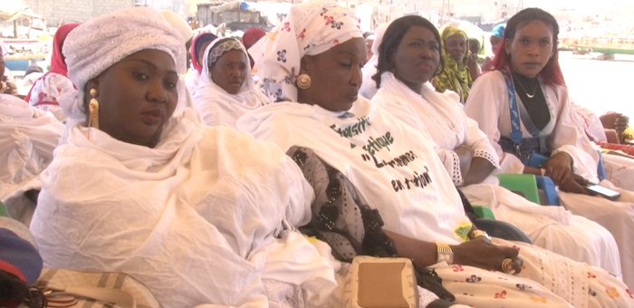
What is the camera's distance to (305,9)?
7.58 ft

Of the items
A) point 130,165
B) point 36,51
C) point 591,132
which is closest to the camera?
point 130,165

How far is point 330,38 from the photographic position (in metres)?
2.25

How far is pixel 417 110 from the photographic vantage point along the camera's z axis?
3.13 meters

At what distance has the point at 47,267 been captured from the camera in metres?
1.52

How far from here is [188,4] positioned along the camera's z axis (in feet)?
50.7

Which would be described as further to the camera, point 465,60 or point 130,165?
point 465,60

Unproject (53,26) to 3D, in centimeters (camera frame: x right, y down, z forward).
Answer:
(-650, -314, 1456)

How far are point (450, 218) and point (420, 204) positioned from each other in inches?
9.1

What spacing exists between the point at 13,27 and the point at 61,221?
15029mm

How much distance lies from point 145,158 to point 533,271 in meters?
1.48

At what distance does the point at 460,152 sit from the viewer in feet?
10.1

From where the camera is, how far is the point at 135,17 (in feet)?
5.56

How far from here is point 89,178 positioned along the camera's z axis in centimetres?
150

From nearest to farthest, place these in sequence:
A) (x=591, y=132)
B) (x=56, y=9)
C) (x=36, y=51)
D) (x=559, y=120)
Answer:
(x=559, y=120), (x=591, y=132), (x=36, y=51), (x=56, y=9)

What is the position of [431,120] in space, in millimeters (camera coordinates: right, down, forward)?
(606, -175, 3117)

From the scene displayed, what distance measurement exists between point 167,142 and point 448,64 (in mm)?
3794

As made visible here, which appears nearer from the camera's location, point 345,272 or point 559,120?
point 345,272

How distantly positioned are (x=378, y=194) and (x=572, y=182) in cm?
170

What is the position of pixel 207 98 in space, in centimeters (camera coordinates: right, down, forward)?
(-81, -41, 436)

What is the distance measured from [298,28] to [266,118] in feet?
1.21

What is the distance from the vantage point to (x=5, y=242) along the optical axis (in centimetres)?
123

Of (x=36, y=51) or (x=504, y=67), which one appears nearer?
(x=504, y=67)
